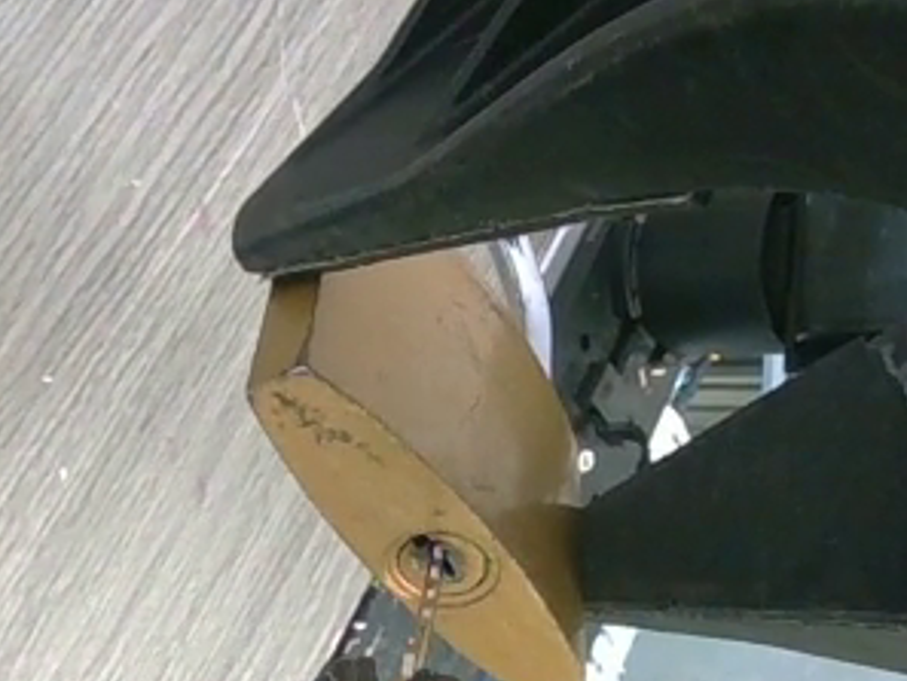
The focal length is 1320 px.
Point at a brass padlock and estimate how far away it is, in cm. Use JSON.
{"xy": [401, 389], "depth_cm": 16.2}
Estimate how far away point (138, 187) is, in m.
0.34
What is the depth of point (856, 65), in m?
0.09
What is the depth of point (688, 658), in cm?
53.7
